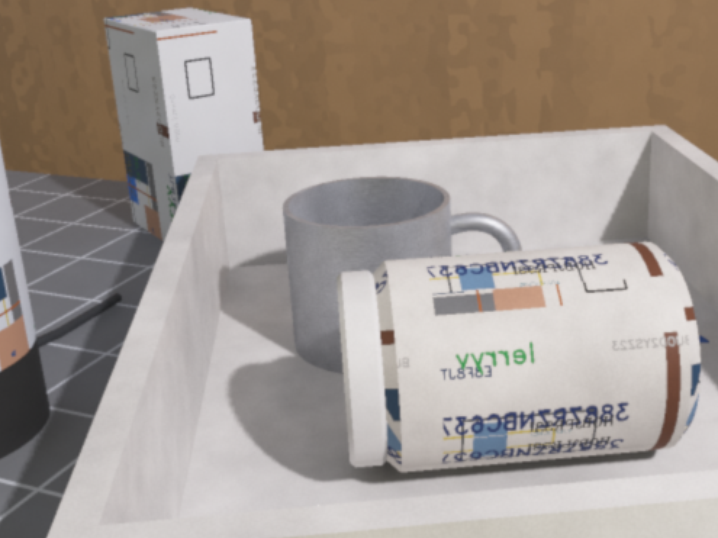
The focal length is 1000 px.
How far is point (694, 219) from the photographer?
0.567 meters

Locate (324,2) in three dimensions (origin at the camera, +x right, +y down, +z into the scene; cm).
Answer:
(-3.3, -25.8, 97.0)

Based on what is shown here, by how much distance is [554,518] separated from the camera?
26.7 cm

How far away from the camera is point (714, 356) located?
1.624ft

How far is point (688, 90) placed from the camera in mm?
848

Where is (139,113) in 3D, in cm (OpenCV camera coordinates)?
(-14.8, -10.5, 68.8)

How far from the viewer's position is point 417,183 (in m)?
0.538

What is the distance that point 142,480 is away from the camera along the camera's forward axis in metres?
0.337

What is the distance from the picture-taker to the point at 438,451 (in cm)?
38.5

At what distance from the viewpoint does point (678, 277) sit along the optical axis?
387 millimetres

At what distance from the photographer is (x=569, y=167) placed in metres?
0.636
